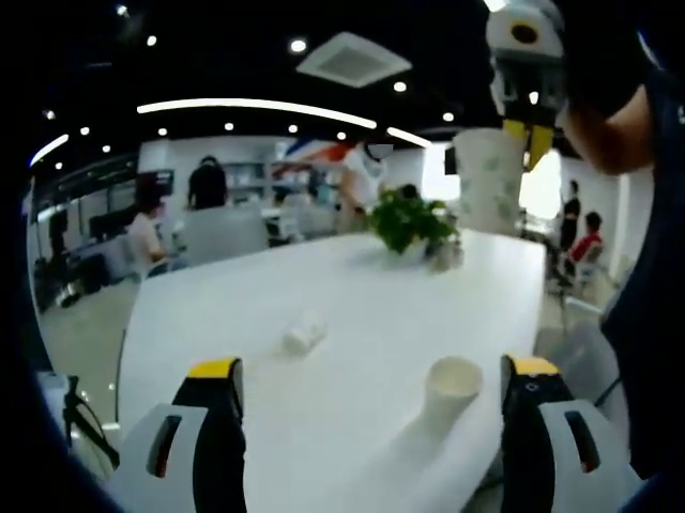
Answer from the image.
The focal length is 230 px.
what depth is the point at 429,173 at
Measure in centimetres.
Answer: 575.5
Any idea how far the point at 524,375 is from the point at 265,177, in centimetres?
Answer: 555.2
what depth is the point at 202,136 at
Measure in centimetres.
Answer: 327.2
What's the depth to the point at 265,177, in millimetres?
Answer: 4663
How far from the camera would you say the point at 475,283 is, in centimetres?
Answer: 77.1
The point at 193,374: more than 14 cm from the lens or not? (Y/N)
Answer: N
